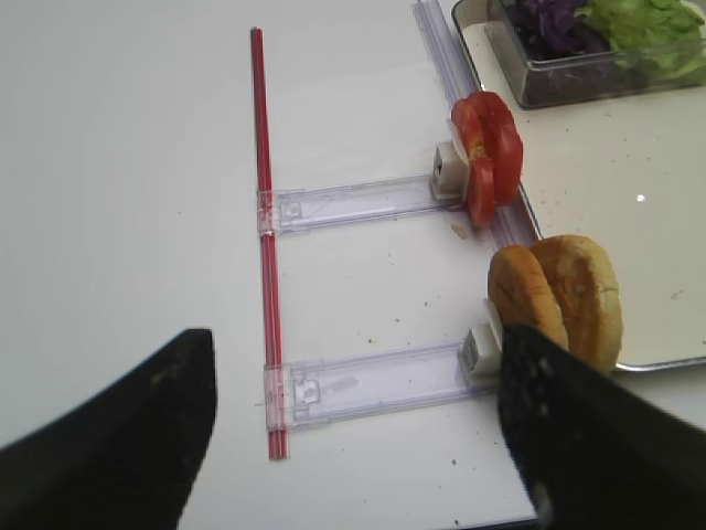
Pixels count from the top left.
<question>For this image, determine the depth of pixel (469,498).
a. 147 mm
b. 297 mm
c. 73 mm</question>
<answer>b</answer>
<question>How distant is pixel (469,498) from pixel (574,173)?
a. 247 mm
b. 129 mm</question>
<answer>a</answer>
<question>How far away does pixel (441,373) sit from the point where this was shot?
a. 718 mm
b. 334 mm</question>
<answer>b</answer>
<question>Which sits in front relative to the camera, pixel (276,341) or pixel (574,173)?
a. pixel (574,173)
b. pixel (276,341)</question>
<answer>b</answer>
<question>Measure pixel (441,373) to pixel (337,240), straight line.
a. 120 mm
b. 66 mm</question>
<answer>a</answer>
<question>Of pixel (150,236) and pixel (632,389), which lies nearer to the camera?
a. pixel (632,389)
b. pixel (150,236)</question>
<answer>a</answer>
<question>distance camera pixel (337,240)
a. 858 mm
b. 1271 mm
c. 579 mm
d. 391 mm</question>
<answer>d</answer>
